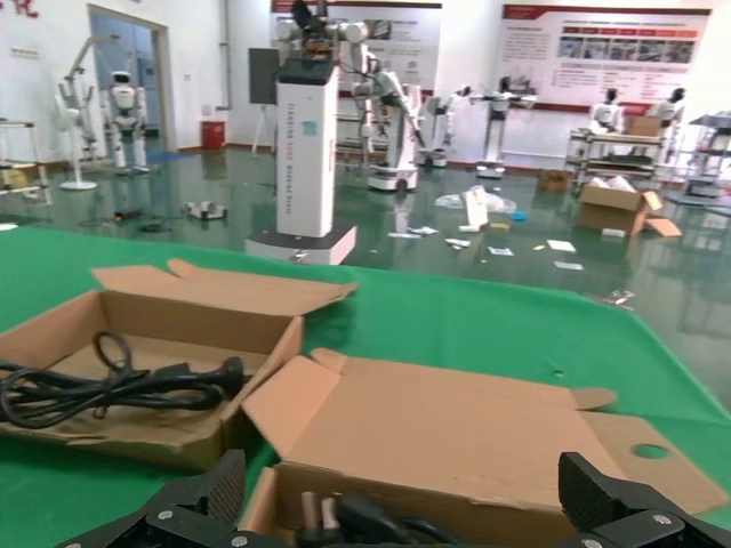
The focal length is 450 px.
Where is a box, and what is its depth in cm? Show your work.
Position in the image: (458, 450)
Endpoints: (272, 443), (683, 457)
Size in the image = sqrt((683 - 272)^2 + (457 - 443)^2) = 411 px
Actual size ≈ 30.4 cm
Depth = focal length * actual size / size in the image = 450 * 30.4 / 411 = 33.3 cm
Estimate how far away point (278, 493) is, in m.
0.286
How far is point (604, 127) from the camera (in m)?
5.988
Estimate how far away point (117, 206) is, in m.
4.301
